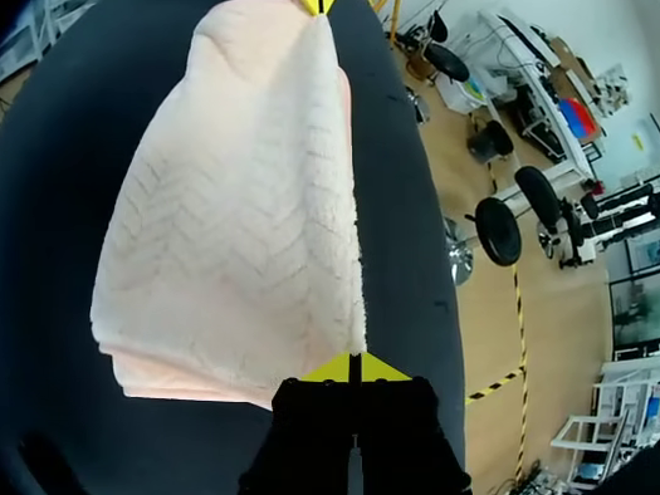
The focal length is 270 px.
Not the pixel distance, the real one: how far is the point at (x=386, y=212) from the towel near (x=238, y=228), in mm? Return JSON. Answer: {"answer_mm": 151}
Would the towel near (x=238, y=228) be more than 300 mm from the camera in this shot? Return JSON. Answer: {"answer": false}
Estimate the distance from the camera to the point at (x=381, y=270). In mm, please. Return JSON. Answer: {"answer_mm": 243}
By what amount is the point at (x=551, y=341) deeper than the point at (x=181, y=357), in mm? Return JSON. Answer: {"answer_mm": 1254}
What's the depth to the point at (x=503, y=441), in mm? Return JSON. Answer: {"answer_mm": 1045}
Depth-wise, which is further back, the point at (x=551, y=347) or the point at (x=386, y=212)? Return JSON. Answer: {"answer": "point at (x=551, y=347)"}
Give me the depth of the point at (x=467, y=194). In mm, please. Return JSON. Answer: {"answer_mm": 1389}
